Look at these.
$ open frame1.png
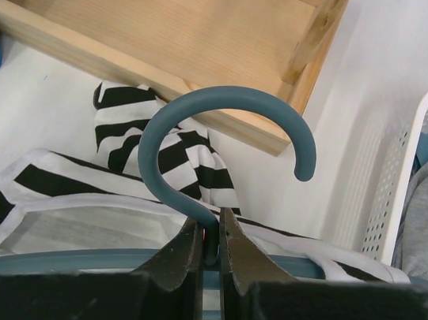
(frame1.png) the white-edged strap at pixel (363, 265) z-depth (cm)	15.7
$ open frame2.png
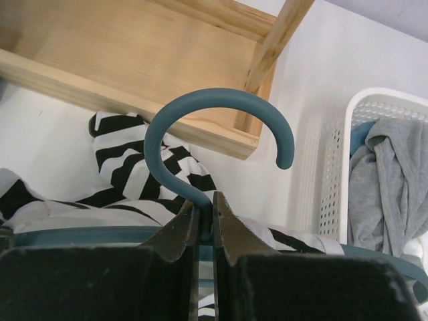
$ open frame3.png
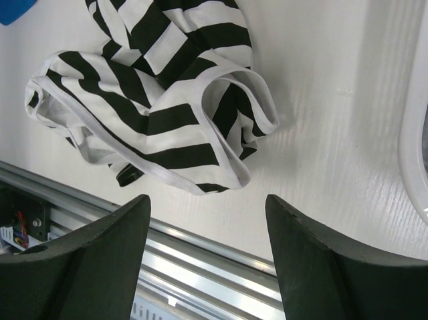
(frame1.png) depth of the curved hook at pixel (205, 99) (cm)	9.0
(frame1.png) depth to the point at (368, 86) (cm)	40.3
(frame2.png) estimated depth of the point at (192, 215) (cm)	10.8
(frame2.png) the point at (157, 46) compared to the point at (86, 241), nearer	point at (86, 241)
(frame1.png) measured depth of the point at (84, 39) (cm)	32.6
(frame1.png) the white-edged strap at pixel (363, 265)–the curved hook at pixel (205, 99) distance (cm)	12.7
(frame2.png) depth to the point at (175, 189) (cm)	11.5
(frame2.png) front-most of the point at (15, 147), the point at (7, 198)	point at (7, 198)
